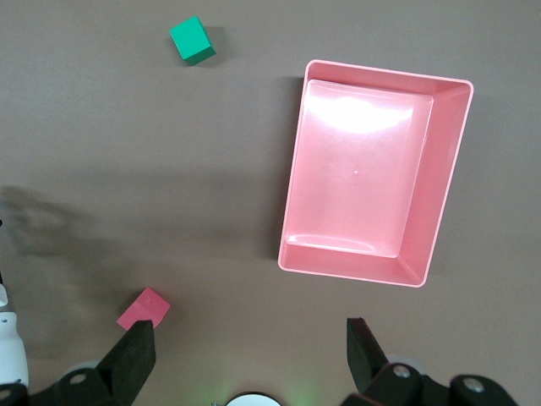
Q1. Is there a pink tray in this image?
A1. yes

